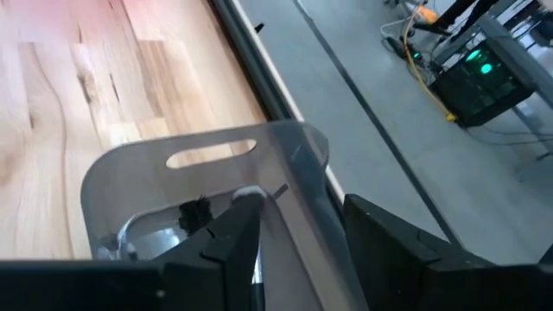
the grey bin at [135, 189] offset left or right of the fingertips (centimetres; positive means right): -9.6
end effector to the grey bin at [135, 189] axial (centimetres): 5.5
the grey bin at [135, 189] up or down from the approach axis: down
